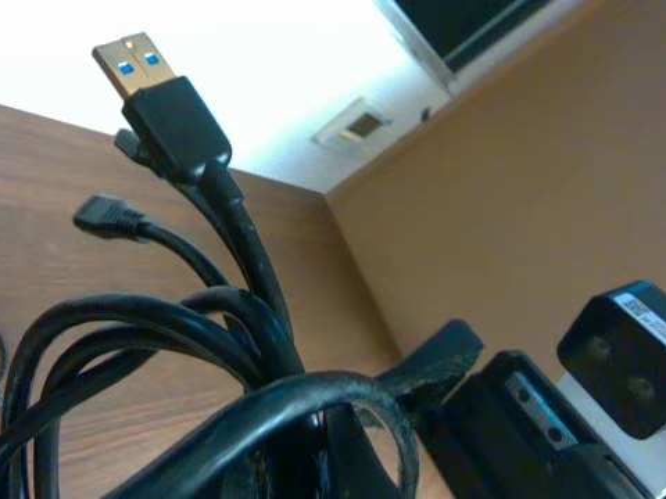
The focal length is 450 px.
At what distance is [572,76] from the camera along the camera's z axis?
87.7 cm

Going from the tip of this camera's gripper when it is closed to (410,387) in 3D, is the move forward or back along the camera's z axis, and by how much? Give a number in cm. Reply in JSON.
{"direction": "forward", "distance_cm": 11.1}

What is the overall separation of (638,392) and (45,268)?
50.4 cm

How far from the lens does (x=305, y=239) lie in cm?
93.6

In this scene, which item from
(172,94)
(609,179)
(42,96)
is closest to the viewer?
(172,94)

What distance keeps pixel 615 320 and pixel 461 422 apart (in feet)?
0.32

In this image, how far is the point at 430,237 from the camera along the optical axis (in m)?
0.99

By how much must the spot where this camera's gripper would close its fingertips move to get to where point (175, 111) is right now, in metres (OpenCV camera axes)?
(-0.028, -0.064, 0.002)

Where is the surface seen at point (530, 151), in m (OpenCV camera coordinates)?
(0.387, -0.192, 0.906)

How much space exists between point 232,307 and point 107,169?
59.4 centimetres

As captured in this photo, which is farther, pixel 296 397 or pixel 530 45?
pixel 530 45

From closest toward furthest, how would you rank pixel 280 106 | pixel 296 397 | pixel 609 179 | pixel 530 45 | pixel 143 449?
1. pixel 296 397
2. pixel 143 449
3. pixel 280 106
4. pixel 609 179
5. pixel 530 45

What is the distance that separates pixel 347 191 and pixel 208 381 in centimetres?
66.0

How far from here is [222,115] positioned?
71.1 centimetres

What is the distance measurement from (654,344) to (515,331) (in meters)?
0.80

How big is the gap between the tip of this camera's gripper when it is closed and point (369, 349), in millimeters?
833

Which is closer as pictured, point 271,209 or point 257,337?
point 257,337

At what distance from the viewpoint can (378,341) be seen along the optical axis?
95.5cm

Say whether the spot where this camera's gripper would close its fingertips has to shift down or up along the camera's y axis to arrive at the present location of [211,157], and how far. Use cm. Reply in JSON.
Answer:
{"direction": "up", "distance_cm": 5.4}

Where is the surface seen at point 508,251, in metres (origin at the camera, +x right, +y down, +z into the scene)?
(0.347, 0.004, 0.914)

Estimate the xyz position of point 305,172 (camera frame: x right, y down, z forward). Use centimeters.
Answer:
(-6.1, -16.9, 99.3)

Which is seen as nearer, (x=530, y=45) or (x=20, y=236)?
(x=20, y=236)

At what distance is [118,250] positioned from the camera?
544mm

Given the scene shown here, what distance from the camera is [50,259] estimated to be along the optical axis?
0.47 metres

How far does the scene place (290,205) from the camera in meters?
0.96

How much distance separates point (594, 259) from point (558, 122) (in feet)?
0.88

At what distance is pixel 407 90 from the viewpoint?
0.88 meters
